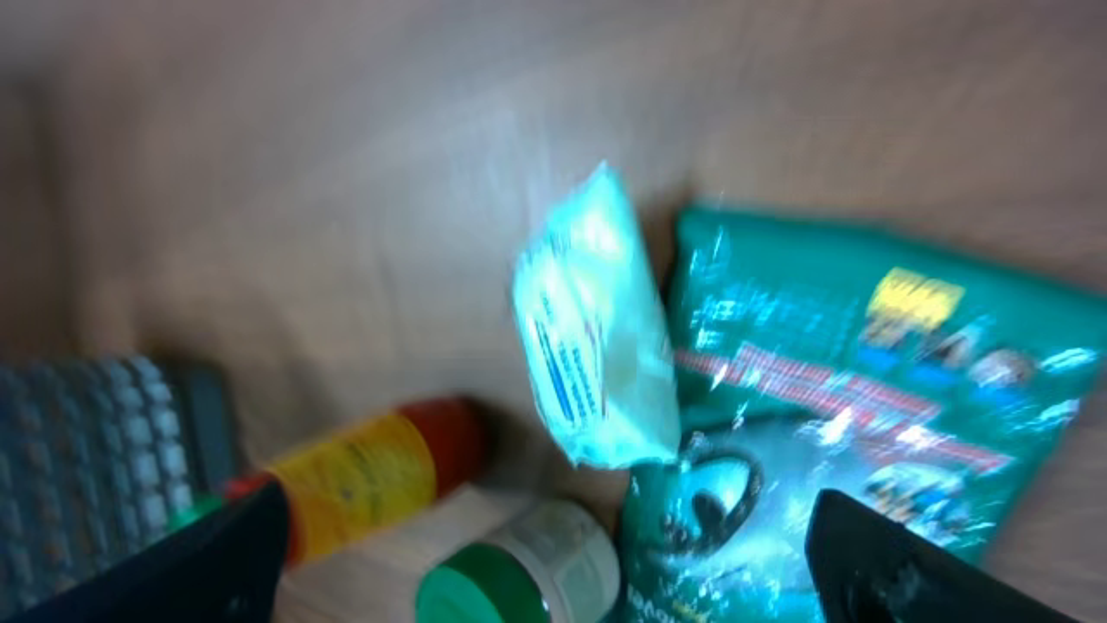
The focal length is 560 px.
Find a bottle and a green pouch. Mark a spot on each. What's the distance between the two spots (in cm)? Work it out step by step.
Bottle: at (371, 475), depth ≈ 26.5 cm
Green pouch: at (889, 360), depth ≈ 19.2 cm
Gap in the image plane ≈ 21.0 cm
Depth gap = 26.5 - 19.2 = 7.3 cm
Straight-line distance = √(gap in the image plane² + depth gap²) = √(21.0² + 7.3²) = 22.2 cm
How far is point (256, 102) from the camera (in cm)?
42.5
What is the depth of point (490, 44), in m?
0.293
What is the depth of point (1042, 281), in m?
0.171
